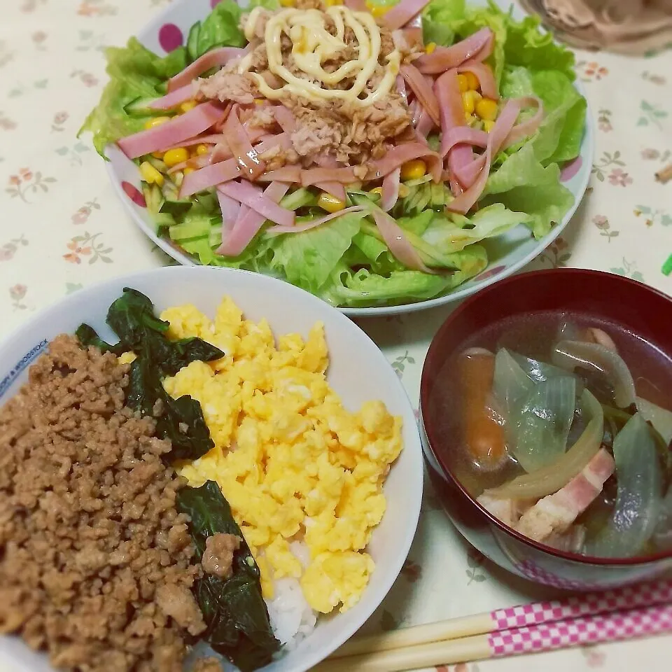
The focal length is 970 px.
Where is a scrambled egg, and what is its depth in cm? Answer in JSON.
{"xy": [287, 451], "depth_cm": 35.4}
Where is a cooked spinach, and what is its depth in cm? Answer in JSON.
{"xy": [157, 368], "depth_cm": 37.2}
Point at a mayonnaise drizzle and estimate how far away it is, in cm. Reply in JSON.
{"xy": [319, 52], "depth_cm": 43.4}
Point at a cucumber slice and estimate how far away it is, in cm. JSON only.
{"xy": [142, 108], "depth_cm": 45.4}
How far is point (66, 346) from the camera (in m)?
0.356
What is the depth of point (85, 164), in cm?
47.7
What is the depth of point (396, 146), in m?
0.434
